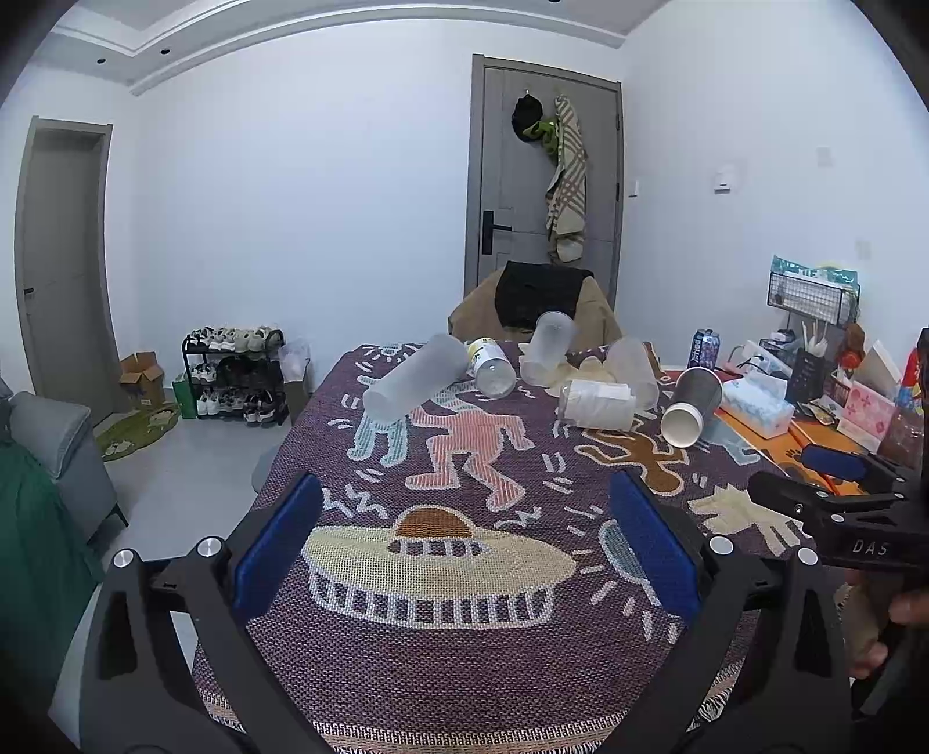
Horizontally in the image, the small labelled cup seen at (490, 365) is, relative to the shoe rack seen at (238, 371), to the right.
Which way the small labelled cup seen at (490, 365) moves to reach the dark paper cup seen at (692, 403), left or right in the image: right.
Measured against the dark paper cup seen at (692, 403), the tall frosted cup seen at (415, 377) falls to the left in the image.
